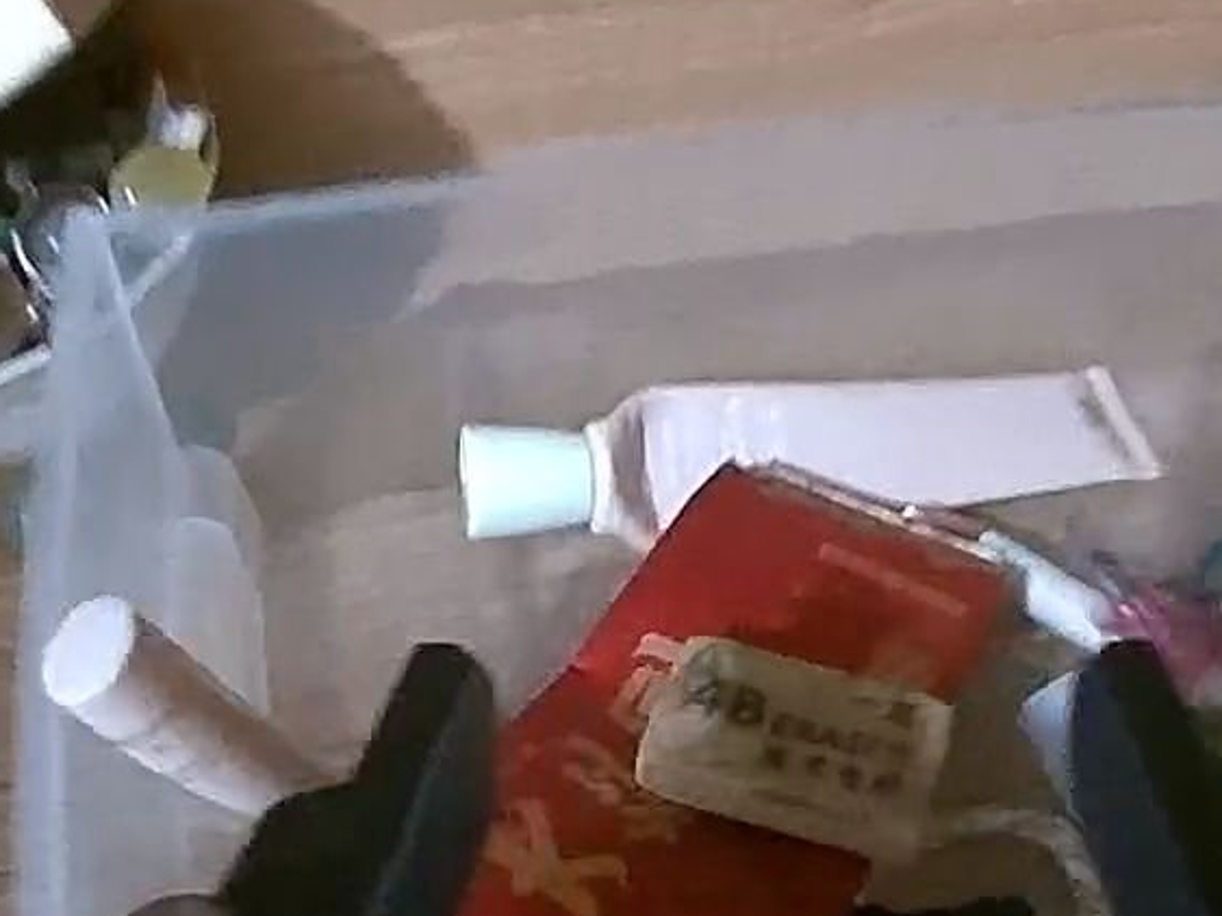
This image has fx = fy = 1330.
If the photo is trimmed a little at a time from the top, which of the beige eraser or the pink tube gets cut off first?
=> the pink tube
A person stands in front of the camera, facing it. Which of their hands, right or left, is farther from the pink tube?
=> right
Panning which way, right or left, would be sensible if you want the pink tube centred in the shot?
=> right
